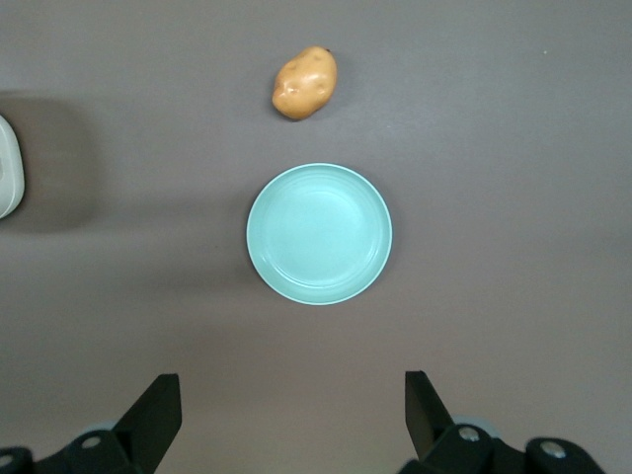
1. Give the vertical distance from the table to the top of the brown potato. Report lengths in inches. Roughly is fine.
2
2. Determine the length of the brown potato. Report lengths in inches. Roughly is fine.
4
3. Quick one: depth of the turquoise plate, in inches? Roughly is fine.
21
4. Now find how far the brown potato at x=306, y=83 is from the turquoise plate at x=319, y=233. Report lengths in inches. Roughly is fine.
8
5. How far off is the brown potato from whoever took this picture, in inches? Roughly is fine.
17
